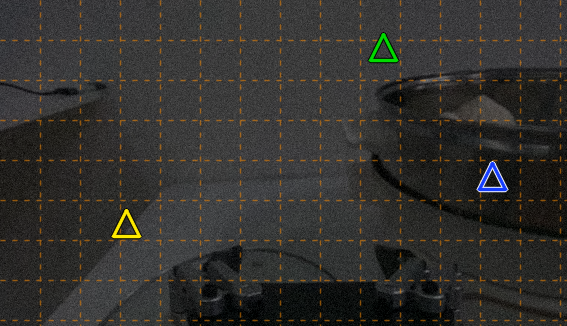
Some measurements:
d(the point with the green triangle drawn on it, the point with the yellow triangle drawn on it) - 67cm.
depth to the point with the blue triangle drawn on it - 22cm.
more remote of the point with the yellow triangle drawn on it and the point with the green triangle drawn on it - The point with the yellow triangle drawn on it.
